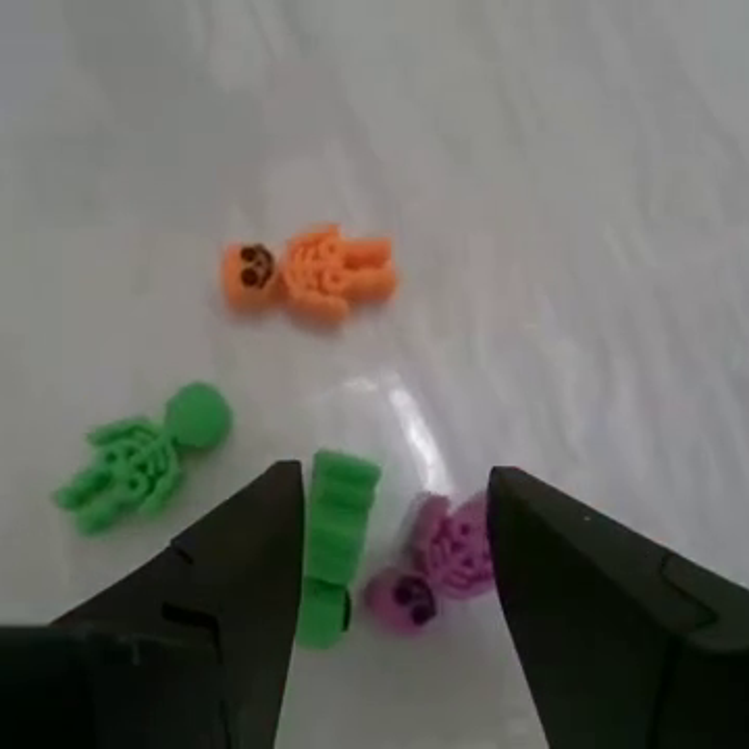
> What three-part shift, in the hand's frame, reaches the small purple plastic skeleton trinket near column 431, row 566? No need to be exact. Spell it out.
Right: six millimetres, down: sixteen millimetres, forward: four millimetres.
